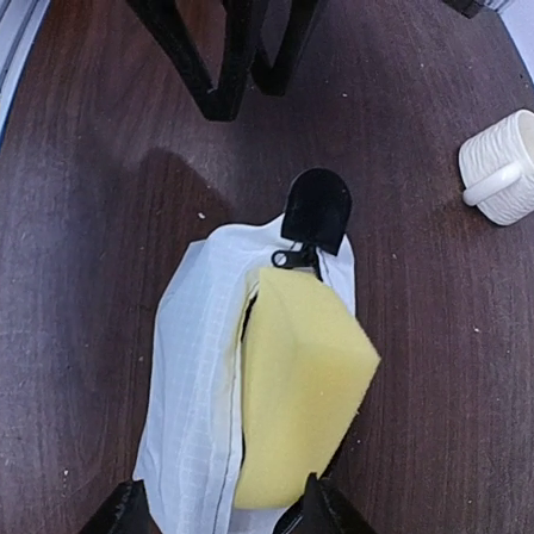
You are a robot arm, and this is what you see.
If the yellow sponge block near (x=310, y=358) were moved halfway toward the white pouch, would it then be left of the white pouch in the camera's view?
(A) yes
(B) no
B

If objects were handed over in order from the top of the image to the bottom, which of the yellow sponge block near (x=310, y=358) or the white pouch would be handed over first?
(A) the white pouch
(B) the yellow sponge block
B

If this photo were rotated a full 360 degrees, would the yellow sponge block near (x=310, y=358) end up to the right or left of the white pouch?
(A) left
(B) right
B

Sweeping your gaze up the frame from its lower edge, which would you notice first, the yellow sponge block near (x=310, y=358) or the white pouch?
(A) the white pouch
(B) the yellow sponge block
A

